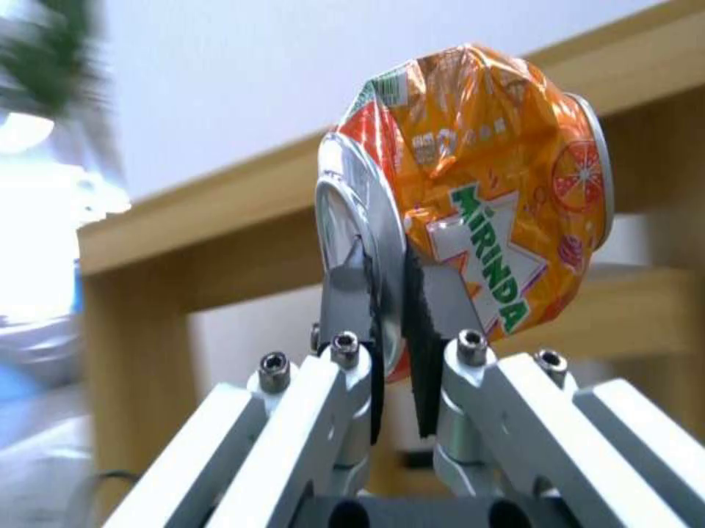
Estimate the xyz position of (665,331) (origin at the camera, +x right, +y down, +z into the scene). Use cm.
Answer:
(48.5, 8.0, 55.2)

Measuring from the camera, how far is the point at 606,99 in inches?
21.06

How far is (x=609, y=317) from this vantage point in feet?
1.88

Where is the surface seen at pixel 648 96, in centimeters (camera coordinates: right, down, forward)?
(43.0, -18.5, 51.9)

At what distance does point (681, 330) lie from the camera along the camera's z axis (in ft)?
1.80

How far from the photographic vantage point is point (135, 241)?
0.80m

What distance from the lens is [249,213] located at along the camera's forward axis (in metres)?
0.70

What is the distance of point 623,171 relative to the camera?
0.78m

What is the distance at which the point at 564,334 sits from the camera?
590mm

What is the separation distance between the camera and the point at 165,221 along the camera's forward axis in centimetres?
76.5

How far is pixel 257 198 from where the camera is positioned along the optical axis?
697 mm
